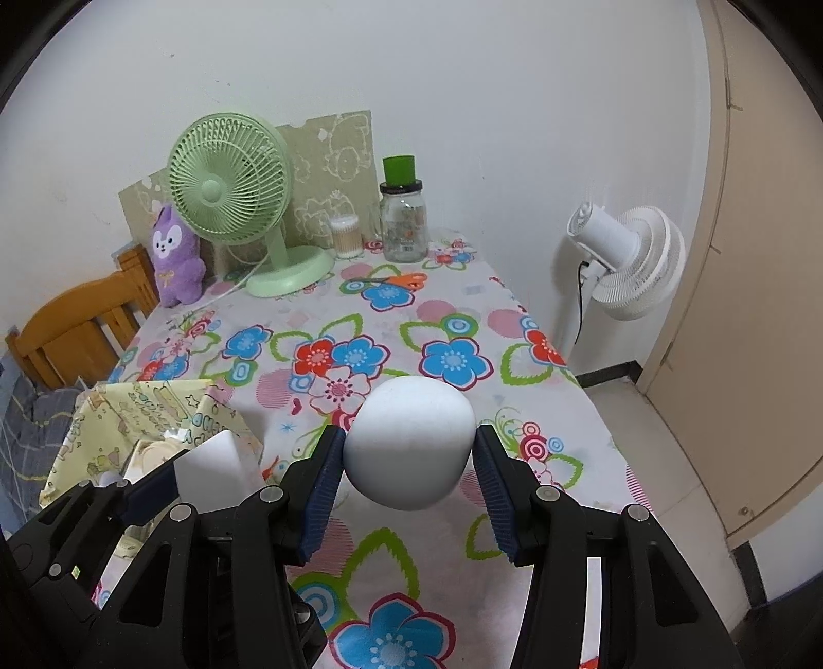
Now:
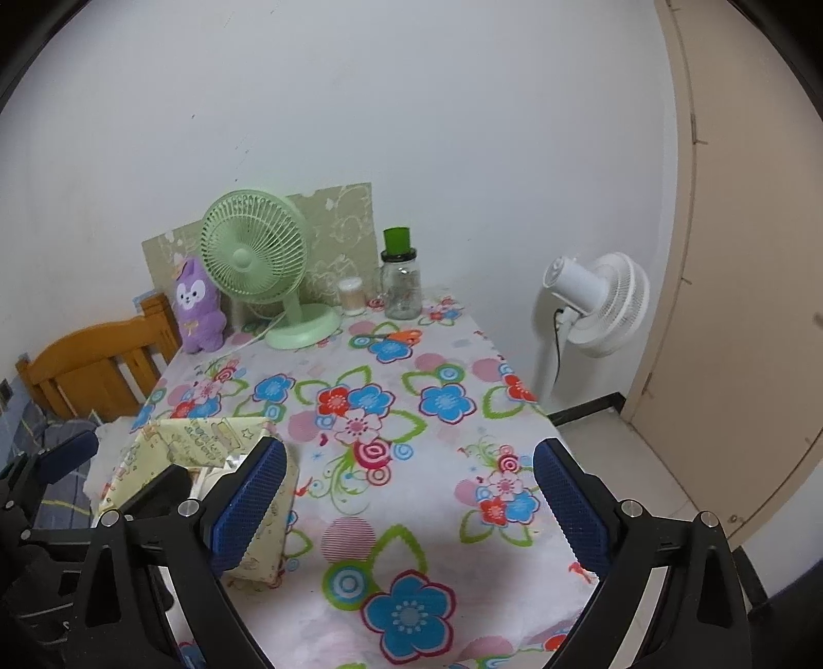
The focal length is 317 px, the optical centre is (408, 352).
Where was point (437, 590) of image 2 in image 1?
[432, 622]
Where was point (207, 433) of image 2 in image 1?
[151, 400]
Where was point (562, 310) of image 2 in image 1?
[588, 263]
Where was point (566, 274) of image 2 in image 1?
[594, 223]
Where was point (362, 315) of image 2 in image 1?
[358, 258]
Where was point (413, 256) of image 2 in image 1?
[417, 188]
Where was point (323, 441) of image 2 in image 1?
[295, 409]
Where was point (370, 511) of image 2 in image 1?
[347, 507]
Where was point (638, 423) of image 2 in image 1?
[654, 396]
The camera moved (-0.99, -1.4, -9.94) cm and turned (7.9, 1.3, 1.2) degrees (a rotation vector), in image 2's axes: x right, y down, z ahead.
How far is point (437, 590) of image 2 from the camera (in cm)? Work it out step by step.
Same point in image 1: (432, 622)
Lens distortion: too large to triangulate
Depth ≈ 23.1 cm
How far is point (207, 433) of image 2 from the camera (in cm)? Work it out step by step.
Same point in image 1: (151, 400)
Lens distortion: too large to triangulate
Depth ≈ 30.9 cm
